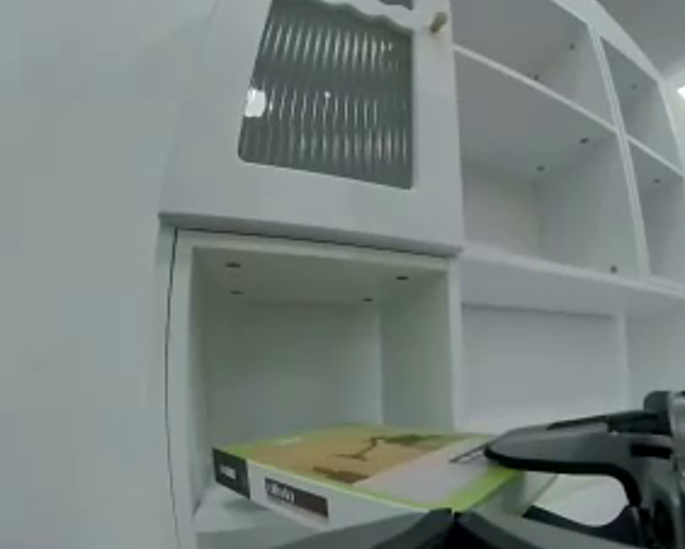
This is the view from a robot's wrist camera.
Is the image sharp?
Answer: No, it's somewhat blurry.
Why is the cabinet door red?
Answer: It isn't red; it's white.
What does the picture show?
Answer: A black gripper is at a book or box with a green-edged cover, in a low compartment of a white shelving unit.
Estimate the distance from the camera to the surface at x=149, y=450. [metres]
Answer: approximately 0.282 meters
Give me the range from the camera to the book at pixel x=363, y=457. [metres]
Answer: approximately 0.239 meters
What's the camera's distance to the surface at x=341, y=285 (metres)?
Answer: approximately 0.470 meters
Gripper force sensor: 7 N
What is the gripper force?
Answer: 7 N
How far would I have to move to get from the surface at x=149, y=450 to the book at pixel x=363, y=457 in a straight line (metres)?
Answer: approximately 0.182 meters
